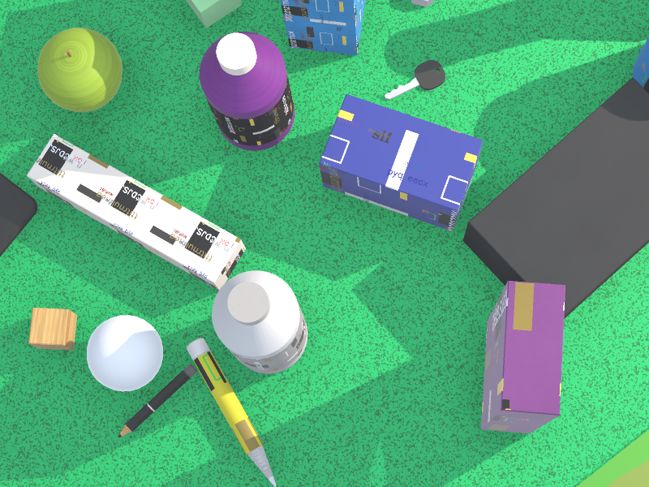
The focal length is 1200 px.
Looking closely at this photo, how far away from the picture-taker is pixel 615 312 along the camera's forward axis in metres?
1.009

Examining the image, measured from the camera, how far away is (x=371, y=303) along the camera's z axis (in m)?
1.021

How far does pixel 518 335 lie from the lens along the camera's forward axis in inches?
32.68

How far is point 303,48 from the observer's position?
1.073 meters

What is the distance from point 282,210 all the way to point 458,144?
0.169 meters

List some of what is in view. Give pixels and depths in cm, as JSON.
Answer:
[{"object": "bottle", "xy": [260, 321], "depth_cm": 87.3}]

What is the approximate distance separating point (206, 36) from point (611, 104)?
1.194ft

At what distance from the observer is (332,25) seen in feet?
3.324

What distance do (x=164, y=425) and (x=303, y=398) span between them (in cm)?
11.9

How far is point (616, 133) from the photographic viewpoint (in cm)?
97.2

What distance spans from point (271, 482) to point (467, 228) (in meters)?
0.263

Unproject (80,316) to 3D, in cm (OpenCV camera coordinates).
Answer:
(-21.0, 6.2, 103.1)

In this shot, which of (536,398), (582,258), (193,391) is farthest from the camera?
(193,391)

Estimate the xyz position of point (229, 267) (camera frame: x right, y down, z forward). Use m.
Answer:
(-0.081, 0.020, 1.014)

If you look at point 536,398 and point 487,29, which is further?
point 487,29

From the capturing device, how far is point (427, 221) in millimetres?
1030

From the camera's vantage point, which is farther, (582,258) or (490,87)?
(490,87)

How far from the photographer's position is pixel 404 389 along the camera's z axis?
1003 mm
